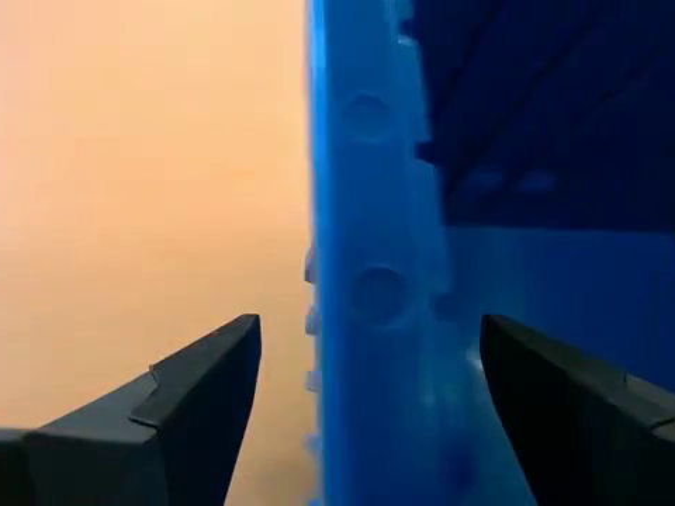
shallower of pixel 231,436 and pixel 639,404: Pixel 639,404
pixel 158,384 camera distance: 6.9 centimetres
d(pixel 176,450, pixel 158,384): 1.1 centimetres
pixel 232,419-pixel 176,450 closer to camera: Pixel 176,450
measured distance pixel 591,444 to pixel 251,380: 6.4 centimetres
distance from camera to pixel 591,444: 7.0 centimetres
